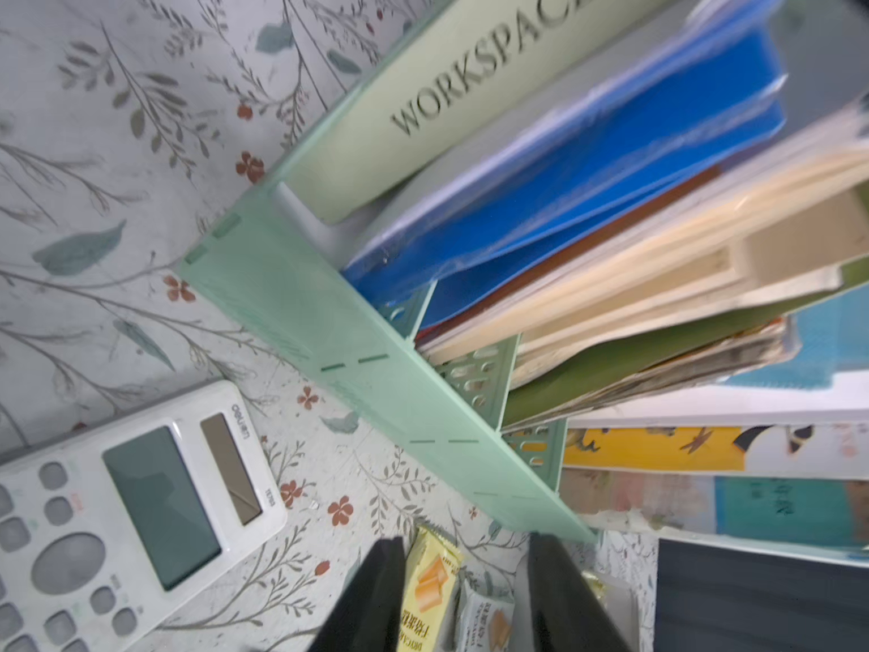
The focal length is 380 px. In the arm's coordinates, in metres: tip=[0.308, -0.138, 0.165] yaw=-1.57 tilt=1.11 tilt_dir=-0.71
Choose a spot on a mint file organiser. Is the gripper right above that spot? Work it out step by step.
Mint file organiser: pixel (256, 267)
Going straight down, the gripper lands at: (225, 509)
Gap right in the image ≈ -0.020 m (as if seen from straight overhead; perspective puts the point's pixel right of the landing spot)
Gap up in the image ≈ 0.093 m
Image right, in the arm's axes = (cos(yaw), sin(yaw)) = (cos(-1.57), sin(-1.57)) = (0.001, -1.000)
Image up, in the arm's axes = (-sin(yaw), cos(yaw)) = (1.000, 0.001)
Move = gap right · image right + gap up · image up = -0.020 · (0.001, -1.000) + 0.093 · (1.000, 0.001) = (0.093, 0.020) m
Target = tip + move = (0.308, -0.138) + (0.093, 0.020) = (0.401, -0.118) m
Distance to move = √(0.093² + 0.020²) = 0.095 m
Lined up (within 0.02 m)? 0.095 ≥ 0.02, so no
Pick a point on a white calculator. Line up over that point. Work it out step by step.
White calculator: pixel (71, 544)
Going straight down, the gripper lands at: (225, 509)
Gap right in the image ≈ -0.050 m
Gap up in the image ≈ -0.006 m
Image right, in the arm's axes = (cos(yaw), sin(yaw)) = (cos(-1.57), sin(-1.57)) = (0.001, -1.000)
Image up, in the arm's axes = (-sin(yaw), cos(yaw)) = (1.000, 0.001)
Move = gap right · image right + gap up · image up = -0.050 · (0.001, -1.000) + (-0.006) · (1.000, 0.001) = (-0.006, 0.050) m
Target = tip + move = (0.308, -0.138) + (-0.006, 0.050) = (0.302, -0.088) m
Distance to move = √((-0.006)² + 0.050²) = 0.050 m
Already lined up (within 0.02 m)? 0.050 ≥ 0.02, so no
